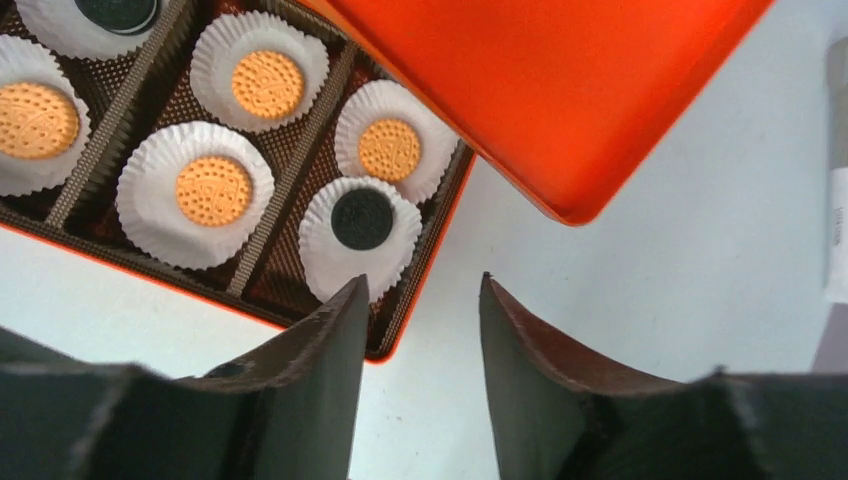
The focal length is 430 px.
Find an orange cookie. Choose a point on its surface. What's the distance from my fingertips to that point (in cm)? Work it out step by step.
Where the fingertips would meet: pixel (422, 289), depth ≈ 14.9 cm
Orange cookie: pixel (39, 117), depth ≈ 26.3 cm
Forward = object depth − fingertip depth = 26.3 − 14.9 = 11.4 cm
Right of the fingertips ≈ -23.8 cm
Down from the fingertips ≈ -9.3 cm
Total distance = √(forward² + right² + down²) = √(11.4² + (-23.8)² + (-9.3)²) = 28.0 cm
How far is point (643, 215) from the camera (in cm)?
40.2
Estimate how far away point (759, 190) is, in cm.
44.3
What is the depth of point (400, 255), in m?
0.316
